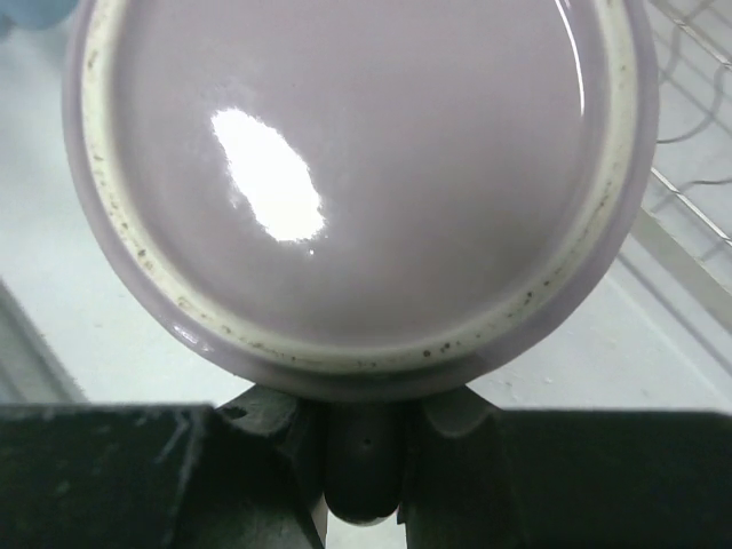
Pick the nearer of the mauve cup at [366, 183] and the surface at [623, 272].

The mauve cup at [366, 183]

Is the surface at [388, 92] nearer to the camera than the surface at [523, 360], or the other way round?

The surface at [388, 92]

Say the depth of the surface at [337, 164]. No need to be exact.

79mm

